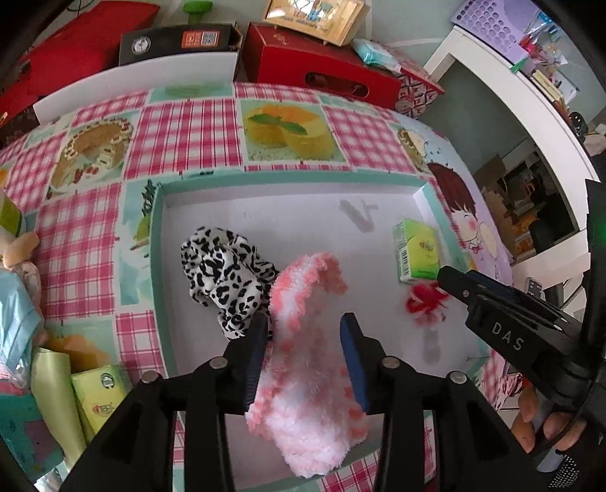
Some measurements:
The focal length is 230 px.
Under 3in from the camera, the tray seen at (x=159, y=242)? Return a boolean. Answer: False
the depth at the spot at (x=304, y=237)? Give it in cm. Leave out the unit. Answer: 19.7
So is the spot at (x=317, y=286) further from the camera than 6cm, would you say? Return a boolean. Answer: True
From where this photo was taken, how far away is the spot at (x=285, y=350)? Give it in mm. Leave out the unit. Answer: 106
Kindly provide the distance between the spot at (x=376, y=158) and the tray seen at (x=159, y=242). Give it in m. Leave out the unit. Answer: 0.268
